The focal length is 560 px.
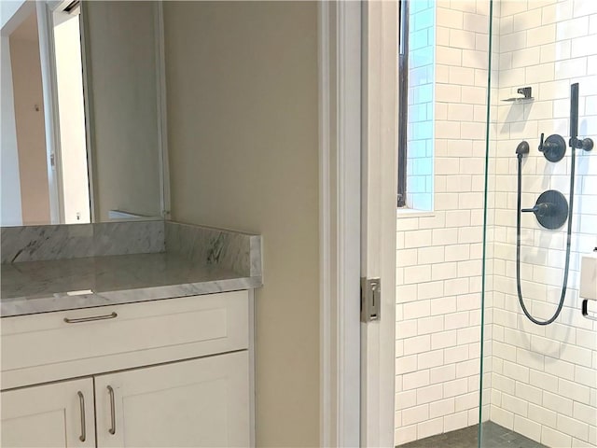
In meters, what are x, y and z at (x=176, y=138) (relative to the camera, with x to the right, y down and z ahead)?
(-0.43, -0.30, 1.96)

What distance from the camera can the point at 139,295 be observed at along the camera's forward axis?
1357 millimetres

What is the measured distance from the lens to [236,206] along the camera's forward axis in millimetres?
1594

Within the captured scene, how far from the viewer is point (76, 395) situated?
1315 millimetres

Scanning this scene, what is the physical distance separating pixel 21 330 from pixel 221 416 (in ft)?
1.83

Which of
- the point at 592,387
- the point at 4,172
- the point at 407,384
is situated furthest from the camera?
the point at 407,384

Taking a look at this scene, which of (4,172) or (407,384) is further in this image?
(407,384)

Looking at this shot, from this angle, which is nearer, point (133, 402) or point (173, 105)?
point (133, 402)

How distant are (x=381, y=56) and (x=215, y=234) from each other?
2.51 feet

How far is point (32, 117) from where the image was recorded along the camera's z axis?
70.6 inches

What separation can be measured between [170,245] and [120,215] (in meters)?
0.20

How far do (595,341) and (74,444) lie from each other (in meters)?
1.78

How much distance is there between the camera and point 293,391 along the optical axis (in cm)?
138

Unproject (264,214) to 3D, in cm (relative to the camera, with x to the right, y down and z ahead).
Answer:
(-9, -3, 145)

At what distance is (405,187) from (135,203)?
48.8 inches

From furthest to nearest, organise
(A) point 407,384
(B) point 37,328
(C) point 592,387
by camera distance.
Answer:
(A) point 407,384 > (C) point 592,387 > (B) point 37,328

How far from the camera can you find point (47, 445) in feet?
4.27

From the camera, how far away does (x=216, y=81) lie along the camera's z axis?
65.2 inches

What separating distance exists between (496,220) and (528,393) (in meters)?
0.72

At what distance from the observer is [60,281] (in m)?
1.47

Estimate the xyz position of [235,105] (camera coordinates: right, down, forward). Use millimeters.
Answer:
(-176, -330, 1559)

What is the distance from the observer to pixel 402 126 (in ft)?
8.42

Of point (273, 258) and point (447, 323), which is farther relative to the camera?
point (447, 323)
